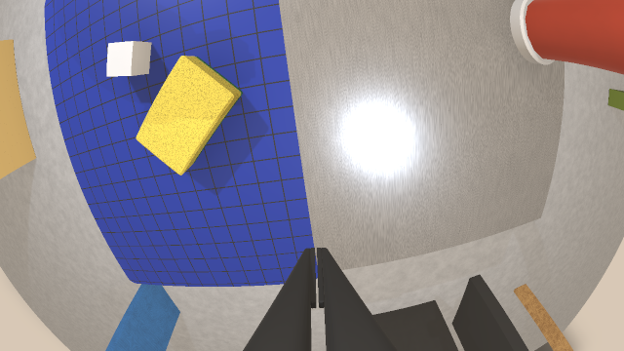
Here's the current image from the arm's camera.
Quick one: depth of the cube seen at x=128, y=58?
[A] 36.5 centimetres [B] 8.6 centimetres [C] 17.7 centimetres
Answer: C
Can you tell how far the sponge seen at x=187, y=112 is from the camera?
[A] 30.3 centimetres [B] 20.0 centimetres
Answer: B
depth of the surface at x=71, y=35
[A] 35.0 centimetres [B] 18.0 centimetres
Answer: B
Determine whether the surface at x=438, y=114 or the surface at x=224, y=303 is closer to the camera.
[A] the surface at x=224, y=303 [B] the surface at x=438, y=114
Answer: B
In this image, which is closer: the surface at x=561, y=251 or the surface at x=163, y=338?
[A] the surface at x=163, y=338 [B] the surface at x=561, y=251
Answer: A
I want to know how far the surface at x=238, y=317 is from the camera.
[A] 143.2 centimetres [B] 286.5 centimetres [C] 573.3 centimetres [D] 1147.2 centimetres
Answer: A
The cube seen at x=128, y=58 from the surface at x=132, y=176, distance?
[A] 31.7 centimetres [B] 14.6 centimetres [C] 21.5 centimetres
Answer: B
